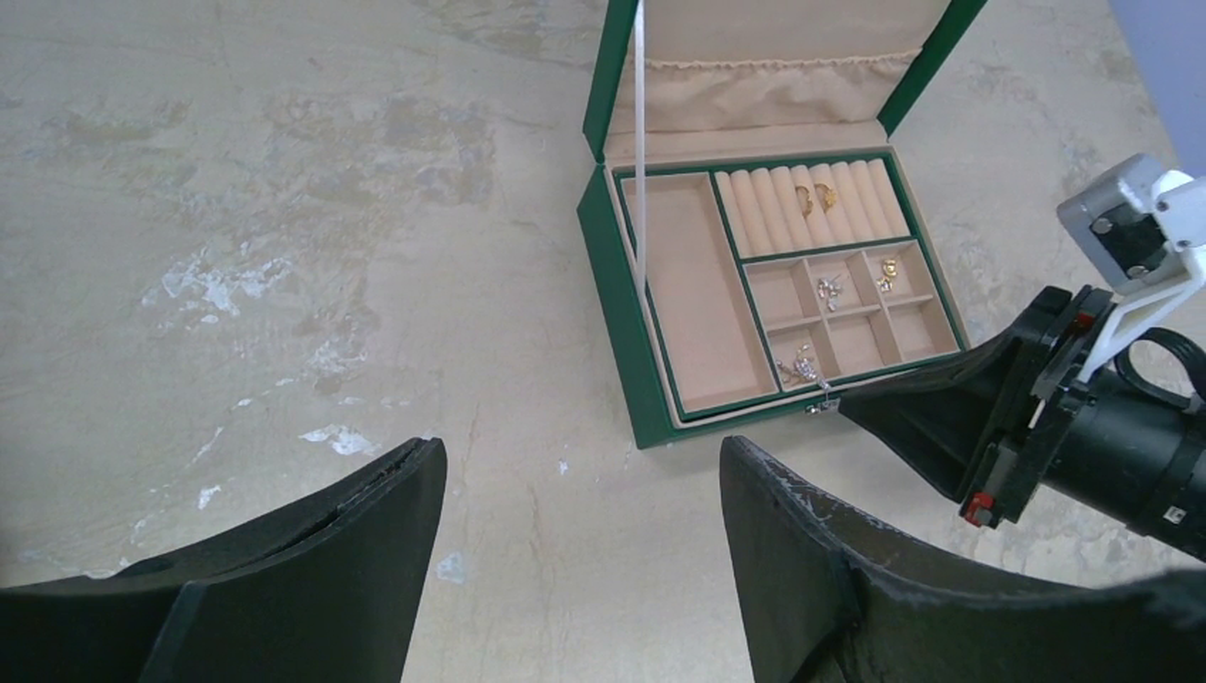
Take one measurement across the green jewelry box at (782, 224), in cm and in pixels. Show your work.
Physical size: about 24.0 cm
Edge pixels: (580, 224), (923, 224)
Size in pixels = 923 - 580 = 343 px
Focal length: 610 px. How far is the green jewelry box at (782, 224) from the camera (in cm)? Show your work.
Distance from the camera = focal length * physical size / size in pixels = 610 * 24.0 / 343 = 42.7 cm
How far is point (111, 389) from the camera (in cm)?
32.0
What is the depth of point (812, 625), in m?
0.083
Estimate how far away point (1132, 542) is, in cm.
47.3
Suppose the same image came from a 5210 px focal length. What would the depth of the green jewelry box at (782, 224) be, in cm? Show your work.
Distance from the camera = focal length * physical size / size in pixels = 5210 * 24.0 / 343 = 364.5 cm
